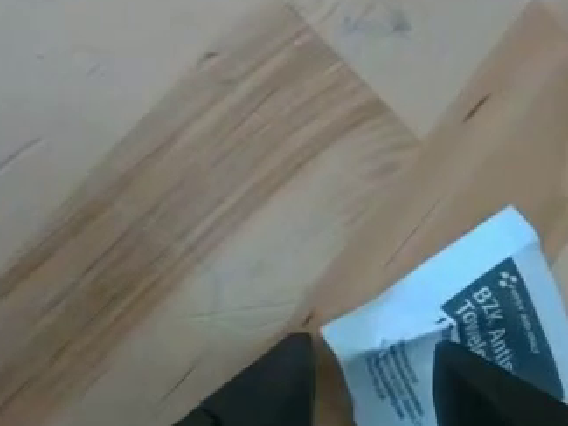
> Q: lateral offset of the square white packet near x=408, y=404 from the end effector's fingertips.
Right 0.4 inches.
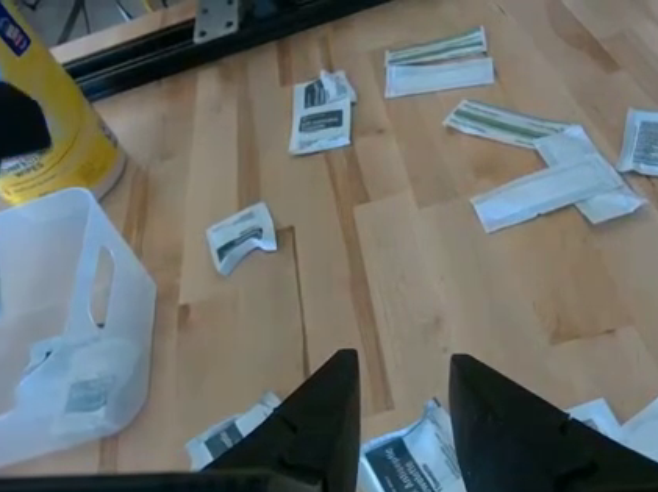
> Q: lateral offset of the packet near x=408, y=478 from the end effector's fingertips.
Right 0.5 inches.
